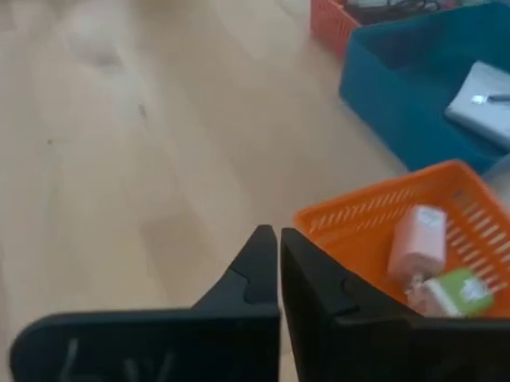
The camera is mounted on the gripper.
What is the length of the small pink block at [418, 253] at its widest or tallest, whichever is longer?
Approximately 5.1 centimetres

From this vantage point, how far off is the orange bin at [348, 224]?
Approximately 26.1 centimetres

